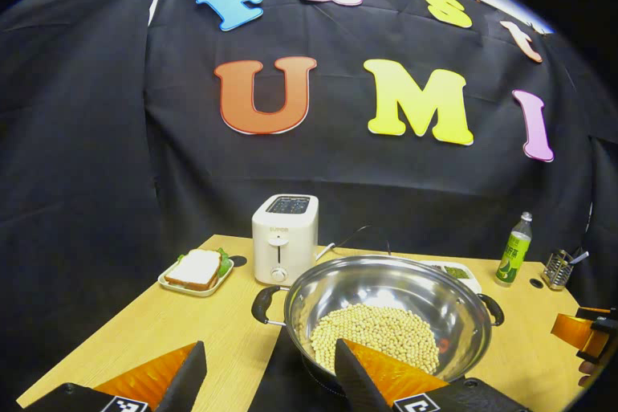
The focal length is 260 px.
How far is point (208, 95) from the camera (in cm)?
67.0
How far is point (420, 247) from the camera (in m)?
0.749
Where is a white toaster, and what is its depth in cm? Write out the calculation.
Position in the image: (285, 220)
Endpoints: (253, 238), (317, 240)
Apparent span = √((317 - 253)² + (240 - 238)²) = 64 px
Real span ≈ 12.4 cm
Distance from the camera = focal length · real span / apparent span = 260 · 12.4 / 64 = 50.4 cm
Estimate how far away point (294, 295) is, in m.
0.317
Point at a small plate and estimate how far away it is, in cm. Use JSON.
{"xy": [170, 287], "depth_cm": 49.8}
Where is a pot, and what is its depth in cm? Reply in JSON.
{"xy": [377, 280], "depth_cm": 37.8}
